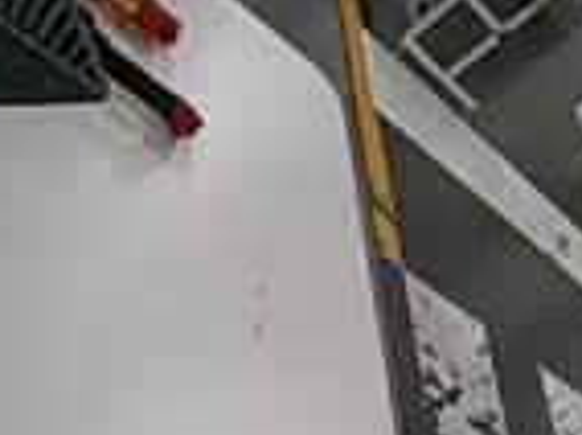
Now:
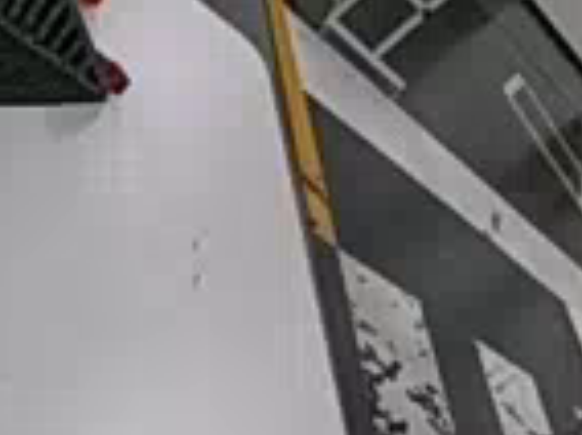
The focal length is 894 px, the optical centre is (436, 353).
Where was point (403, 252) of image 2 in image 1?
[468, 274]
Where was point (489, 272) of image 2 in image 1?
[556, 298]
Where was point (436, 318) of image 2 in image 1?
[500, 344]
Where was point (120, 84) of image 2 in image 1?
[195, 125]
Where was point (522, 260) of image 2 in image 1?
out of view
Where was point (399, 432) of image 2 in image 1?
out of view
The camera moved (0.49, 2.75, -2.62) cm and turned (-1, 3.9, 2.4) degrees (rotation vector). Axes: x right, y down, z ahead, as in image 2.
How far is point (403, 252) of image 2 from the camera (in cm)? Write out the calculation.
In image 1: (468, 274)
Lens distortion: small
Without the rotation = (468, 274) rotated by (1, -3.9, -2.4) degrees = (403, 258)
Parallax in y = 258 - 252 = 6 px, too small to triangulate
Depth by eye ≈ 306.3 cm
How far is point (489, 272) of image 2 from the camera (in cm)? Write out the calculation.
In image 1: (556, 298)
Lens distortion: small
Without the rotation = (556, 298) rotated by (1, -3.9, -2.4) degrees = (492, 279)
Parallax in y = 279 - 272 = 7 px, too small to triangulate
Depth by eye ≈ 370.6 cm
